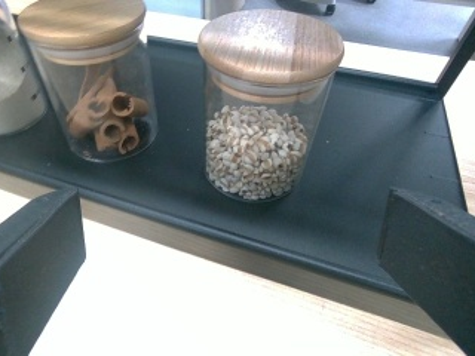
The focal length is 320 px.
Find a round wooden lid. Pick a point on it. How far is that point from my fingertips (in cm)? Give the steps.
Where the fingertips would meet: pixel (227, 196), depth ≈ 11.2 cm
Round wooden lid: pixel (275, 48), depth ≈ 14.0 cm
Ahead = object depth - fingertip depth = 14.0 - 11.2 = 2.8 cm
Right of the fingertips ≈ 2.3 cm
Down from the fingertips ≈ -6.3 cm
Distance = √(ahead² + right² + down²) = √(2.8² + 2.3² + (-6.3)²) = 7.3 cm
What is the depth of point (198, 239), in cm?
17.3
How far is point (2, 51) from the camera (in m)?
0.192
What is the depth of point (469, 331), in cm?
6.8
